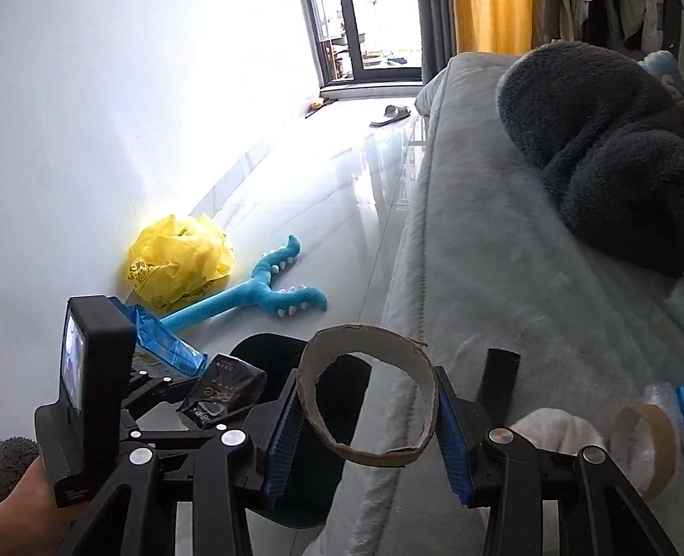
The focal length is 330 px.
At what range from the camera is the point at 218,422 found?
216 mm

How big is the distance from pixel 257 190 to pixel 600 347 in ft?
4.25

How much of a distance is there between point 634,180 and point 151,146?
115.8 cm

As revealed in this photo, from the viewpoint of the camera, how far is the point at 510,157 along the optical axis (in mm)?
342

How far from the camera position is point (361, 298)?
0.80m

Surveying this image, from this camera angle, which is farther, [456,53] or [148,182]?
[456,53]

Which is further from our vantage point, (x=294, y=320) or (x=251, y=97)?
(x=251, y=97)

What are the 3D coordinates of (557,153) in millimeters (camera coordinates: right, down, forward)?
(204, -122, 244)

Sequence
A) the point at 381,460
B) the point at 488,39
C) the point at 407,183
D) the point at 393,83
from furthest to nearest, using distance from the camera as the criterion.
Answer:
the point at 393,83
the point at 488,39
the point at 407,183
the point at 381,460

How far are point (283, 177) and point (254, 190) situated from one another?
137mm

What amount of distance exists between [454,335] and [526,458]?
5.81 inches

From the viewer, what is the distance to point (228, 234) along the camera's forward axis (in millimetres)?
1101

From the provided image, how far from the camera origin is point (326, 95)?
1.95m

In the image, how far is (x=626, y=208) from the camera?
0.18 m

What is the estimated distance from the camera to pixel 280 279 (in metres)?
0.90

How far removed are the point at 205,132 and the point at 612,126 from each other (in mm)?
1270

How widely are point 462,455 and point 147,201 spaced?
3.612 feet

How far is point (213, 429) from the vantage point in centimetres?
19.6

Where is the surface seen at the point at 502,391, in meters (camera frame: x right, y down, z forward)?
(0.088, 0.063, 0.157)

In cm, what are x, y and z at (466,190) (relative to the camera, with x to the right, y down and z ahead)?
(12.8, -9.2, 31.0)

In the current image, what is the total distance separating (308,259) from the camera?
93.3cm

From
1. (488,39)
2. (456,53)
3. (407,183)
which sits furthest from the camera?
(456,53)

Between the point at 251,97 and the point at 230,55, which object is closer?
the point at 230,55
